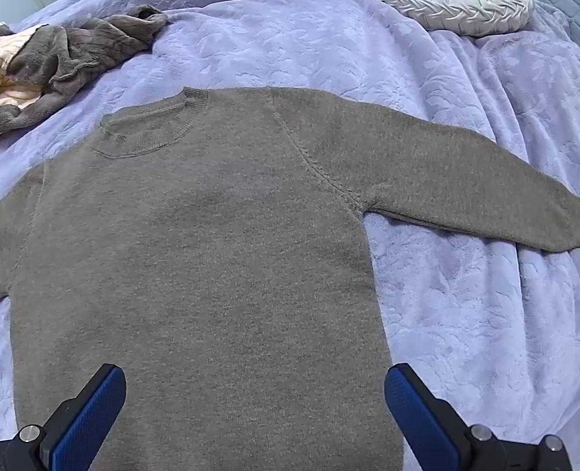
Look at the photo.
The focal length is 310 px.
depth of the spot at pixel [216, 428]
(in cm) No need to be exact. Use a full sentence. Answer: The camera is separated from the spot at pixel [216, 428] by 22 cm.
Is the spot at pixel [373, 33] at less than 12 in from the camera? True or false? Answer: False
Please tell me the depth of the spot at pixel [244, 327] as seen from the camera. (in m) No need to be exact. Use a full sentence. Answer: Along the camera's viewing axis, the spot at pixel [244, 327] is 0.25 m out.
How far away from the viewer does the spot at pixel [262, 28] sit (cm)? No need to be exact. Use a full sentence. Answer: The camera sees the spot at pixel [262, 28] at a depth of 46 cm.
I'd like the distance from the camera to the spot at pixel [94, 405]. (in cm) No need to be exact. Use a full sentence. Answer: The camera sees the spot at pixel [94, 405] at a depth of 7 cm.
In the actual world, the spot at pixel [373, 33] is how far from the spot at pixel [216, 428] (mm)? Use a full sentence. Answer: The segment joining the spot at pixel [373, 33] and the spot at pixel [216, 428] has a length of 610 mm.
